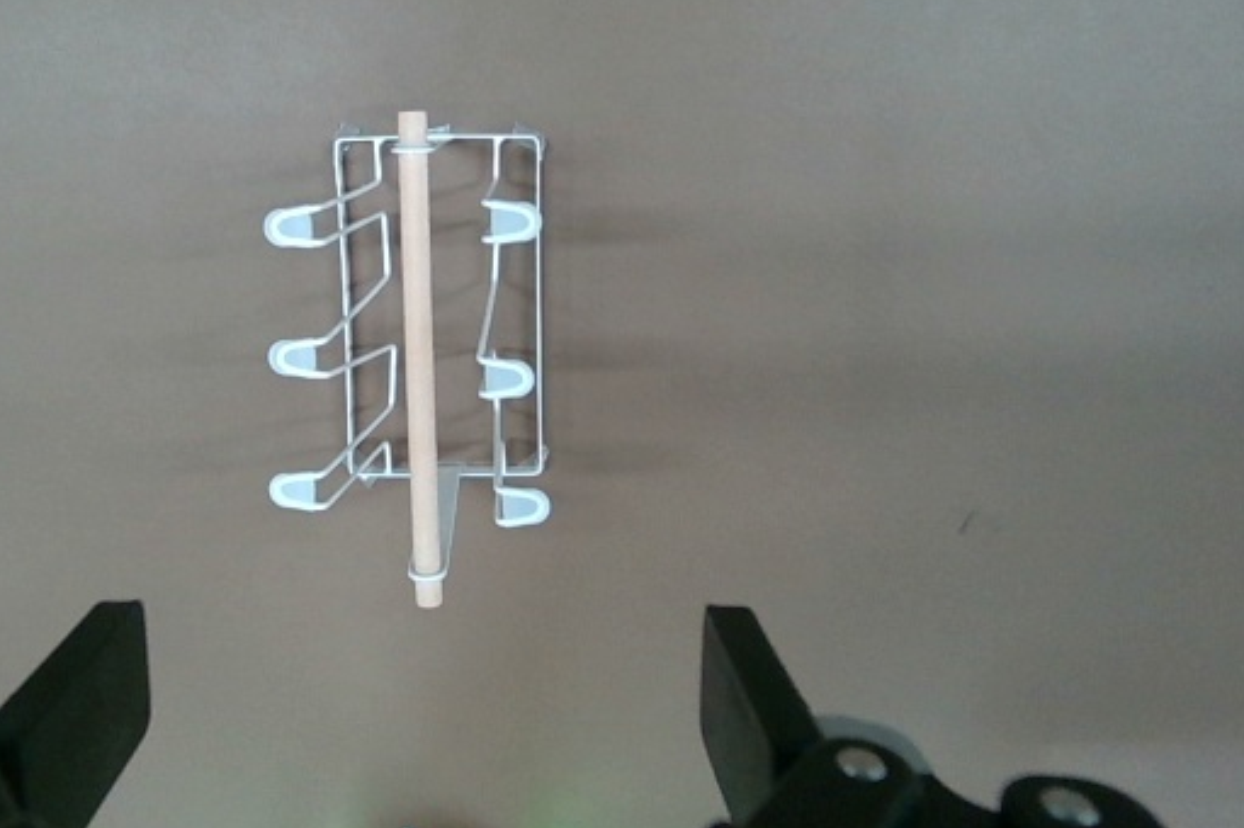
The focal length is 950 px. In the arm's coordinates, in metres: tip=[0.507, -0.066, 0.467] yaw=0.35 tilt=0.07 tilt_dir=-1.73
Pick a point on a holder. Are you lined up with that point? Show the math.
Holder: pixel (416, 333)
Spot straight below the gripper: (492, 297)
Error right in the picture ≈ -0.031 m
Error up in the picture ≈ 0.007 m (as if seen from straight overhead; perspective puts the point's pixel below the landing spot)
Picture right, in the arm's axes = (cos(yaw), sin(yaw)) = (cos(0.35), sin(0.35)) = (0.939, 0.343)
Picture up, in the arm's axes = (-sin(yaw), cos(yaw)) = (-0.343, 0.939)
Move = error right · picture right + error up · picture up = -0.031 · (0.939, 0.343) + 0.007 · (-0.343, 0.939) = (-0.032, -0.004) m
New position = tip + move = (0.507, -0.066) + (-0.032, -0.004) = (0.475, -0.070) m
Length of the move = √((-0.032)² + (-0.004)²) = 0.032 m
Lined up (within 0.02 m)? 0.032 ≥ 0.02, so no
